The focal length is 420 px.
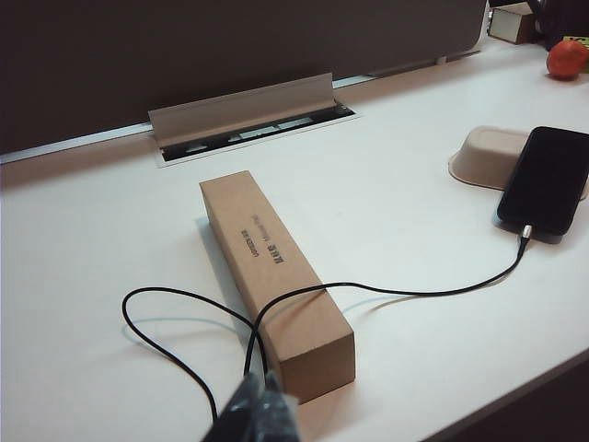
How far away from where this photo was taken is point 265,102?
2.700 ft

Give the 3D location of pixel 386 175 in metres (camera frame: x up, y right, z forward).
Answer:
(0.072, 0.129, 0.642)

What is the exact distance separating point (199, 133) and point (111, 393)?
52.5 cm

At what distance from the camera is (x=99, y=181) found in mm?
672

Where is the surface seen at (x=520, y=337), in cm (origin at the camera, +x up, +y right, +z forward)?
(-11.1, 20.9, 40.3)

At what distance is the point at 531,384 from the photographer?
0.370 metres

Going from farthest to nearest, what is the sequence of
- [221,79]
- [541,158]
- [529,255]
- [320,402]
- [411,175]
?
[221,79]
[411,175]
[541,158]
[529,255]
[320,402]

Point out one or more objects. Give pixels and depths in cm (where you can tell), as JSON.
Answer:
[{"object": "black phone", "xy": [549, 180], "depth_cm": 52.6}, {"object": "orange fruit", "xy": [568, 57], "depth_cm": 85.7}, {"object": "overturned off-white tray", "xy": [488, 157], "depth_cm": 58.9}, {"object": "black charging cable", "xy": [405, 291]}, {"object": "small box", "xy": [513, 22], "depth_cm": 109.1}, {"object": "cardboard box", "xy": [273, 274], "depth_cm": 39.3}]

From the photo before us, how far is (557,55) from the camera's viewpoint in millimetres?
871

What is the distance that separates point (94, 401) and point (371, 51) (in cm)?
81.0

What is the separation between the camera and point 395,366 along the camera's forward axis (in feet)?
1.264

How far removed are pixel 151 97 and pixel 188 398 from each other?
57.2 cm

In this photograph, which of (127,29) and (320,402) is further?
(127,29)

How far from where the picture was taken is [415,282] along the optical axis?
467 millimetres

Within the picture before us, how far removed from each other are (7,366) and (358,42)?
0.797m

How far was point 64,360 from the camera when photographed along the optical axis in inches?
16.16

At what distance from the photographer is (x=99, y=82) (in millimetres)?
709

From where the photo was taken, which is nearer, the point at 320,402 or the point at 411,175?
the point at 320,402
